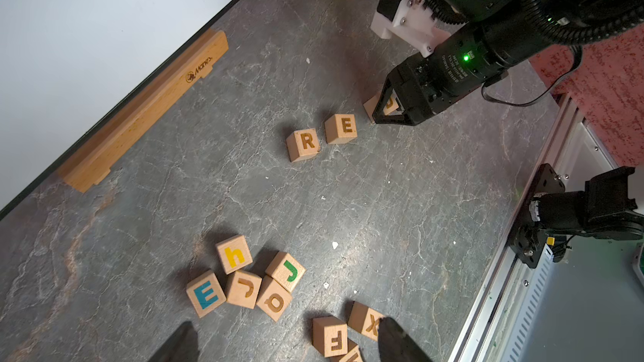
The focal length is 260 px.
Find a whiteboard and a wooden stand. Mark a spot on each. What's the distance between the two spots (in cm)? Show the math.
Whiteboard: at (47, 36), depth ≈ 16.2 cm
Wooden stand: at (83, 171), depth ≈ 20.5 cm
Offset in the image plane ≈ 7.9 cm
Depth offset = 20.5 − 16.2 = 4.3 cm
Total distance = √(offset in the image plane² + depth offset²) = √(7.9² + 4.3²) = 9.0 cm
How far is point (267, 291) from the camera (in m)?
0.269
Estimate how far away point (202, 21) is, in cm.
25.9
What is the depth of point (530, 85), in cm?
54.6
